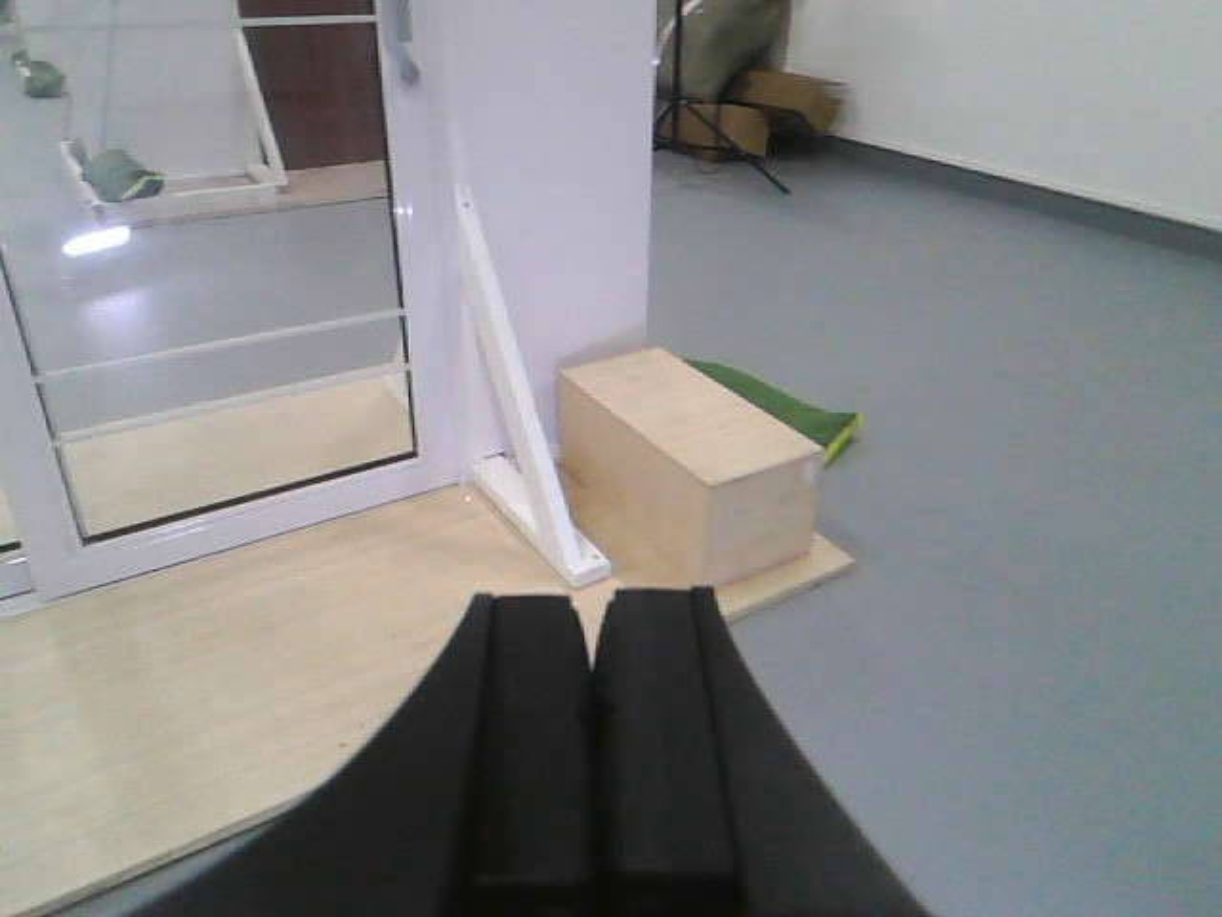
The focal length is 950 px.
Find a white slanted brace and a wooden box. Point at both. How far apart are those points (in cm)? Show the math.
White slanted brace: at (520, 430), depth ≈ 158.2 cm
Wooden box: at (688, 469), depth ≈ 149.5 cm
Gap across the image ≈ 27.8 cm
Depth gap = 158.2 − 149.5 = 8.7 cm
Distance = √(gap across the image² + depth gap²) = √(27.8² + 8.7²) = 29.1 cm
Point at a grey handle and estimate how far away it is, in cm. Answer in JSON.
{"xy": [403, 48], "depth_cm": 144.9}
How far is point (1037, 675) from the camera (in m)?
1.423
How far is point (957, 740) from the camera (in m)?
1.304
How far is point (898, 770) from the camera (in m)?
1.256
